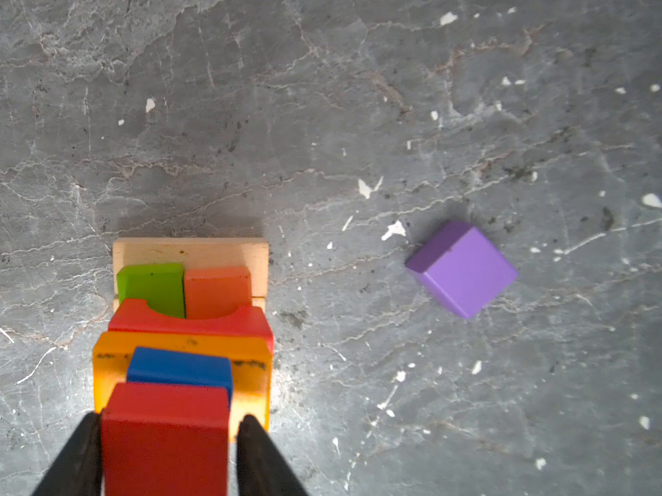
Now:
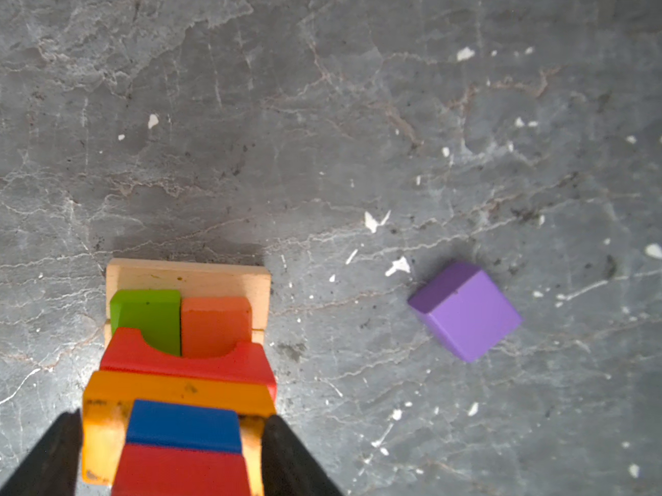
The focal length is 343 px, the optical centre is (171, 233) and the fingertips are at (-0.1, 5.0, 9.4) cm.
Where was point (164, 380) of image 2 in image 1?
[166, 336]
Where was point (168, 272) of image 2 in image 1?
[171, 246]
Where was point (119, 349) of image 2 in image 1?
[125, 315]
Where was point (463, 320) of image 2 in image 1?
[459, 277]
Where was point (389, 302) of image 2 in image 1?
[387, 266]
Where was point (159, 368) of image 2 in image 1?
[162, 328]
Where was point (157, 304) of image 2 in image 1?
[161, 275]
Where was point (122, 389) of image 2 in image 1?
[127, 344]
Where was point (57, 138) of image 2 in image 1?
[62, 127]
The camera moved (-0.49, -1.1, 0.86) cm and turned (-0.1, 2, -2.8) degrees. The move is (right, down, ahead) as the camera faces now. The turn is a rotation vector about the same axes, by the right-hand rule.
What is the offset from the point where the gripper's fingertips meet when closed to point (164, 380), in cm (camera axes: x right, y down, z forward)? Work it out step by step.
In image 1: (166, 336)
Lens distortion: small
Corrected for the turn = (166, 336) rotated by (0.1, -2, 2.8) degrees = (149, 335)
Disparity in y = 335 - 380 = -45 px
Pixels from centre = 335 - 233 = 102 px
Depth = (focal length × move down - pixels from centre × move ahead) / disparity = (343 × (-1.1) - 102 × 0.86) / (-45) = (-377.3 - 87.72) / (-45) = -465.02 / (-45) = 10.3 cm
Right of the camera ≈ -0.2 cm
Down from the camera ≈ 4.1 cm
Offset = (right, down, depth) - fingertips = (-0.2, 4.1, 10.3) - (-0.1, 5.0, 9.4) = (-0.1, -0.9, 0.9) cm
Between the fingers? maybe
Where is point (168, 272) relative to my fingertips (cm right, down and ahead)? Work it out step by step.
In image 1: (171, 246)
Lens distortion: small, but non-square pixels can throw off triangulation
Depth by eye ≈ 15.6 cm
Right of the camera = (x - centre x) × depth / focal length = (168 - 171) × 15.6 / 343 = -0.1 cm
Down from the camera = (y - centre y) × depth / focal length = (272 - 233) × 15.6 / 343 = 1.8 cm
Offset = (right, down, depth) - fingertips = (-0.1, 1.8, 15.6) - (-0.1, 5.0, 9.4) = (0.0, -3.2, 6.2) cm
Between the fingers? no
